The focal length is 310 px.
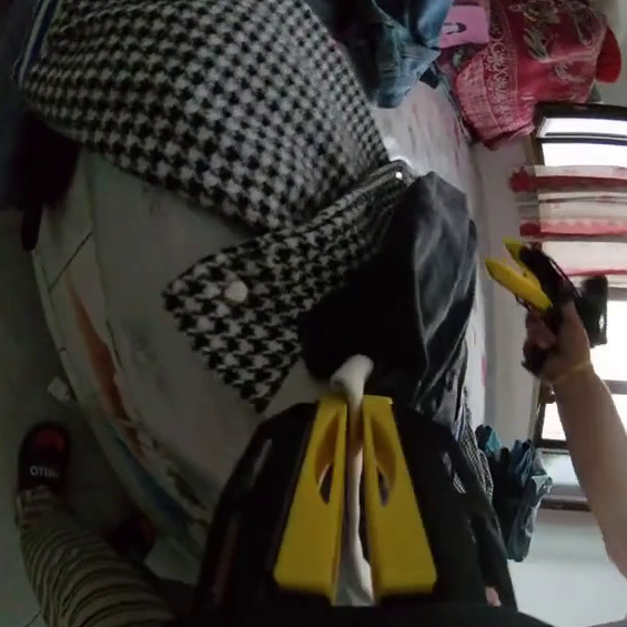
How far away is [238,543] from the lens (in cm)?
5.9

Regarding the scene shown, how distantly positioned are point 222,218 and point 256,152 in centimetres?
3.8

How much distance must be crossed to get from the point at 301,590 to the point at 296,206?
17.2 centimetres

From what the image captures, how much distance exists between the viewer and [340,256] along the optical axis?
0.604ft

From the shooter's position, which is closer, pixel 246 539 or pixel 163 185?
pixel 246 539

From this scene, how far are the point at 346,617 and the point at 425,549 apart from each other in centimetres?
2.5

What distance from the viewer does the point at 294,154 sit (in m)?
0.174

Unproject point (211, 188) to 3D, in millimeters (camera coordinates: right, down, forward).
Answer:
(-49, -61, 144)

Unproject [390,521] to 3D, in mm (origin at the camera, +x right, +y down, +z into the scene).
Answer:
(17, 48, 60)

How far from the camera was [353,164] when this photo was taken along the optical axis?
8.84 inches

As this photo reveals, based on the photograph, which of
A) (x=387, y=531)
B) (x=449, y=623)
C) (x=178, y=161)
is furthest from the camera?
(x=178, y=161)

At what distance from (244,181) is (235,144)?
0.065 ft

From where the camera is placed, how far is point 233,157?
0.147 meters

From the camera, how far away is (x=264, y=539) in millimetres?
59

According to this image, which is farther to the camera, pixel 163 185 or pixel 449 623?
pixel 163 185

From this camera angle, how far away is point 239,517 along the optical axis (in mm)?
66

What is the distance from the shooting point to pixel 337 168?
8.15 inches
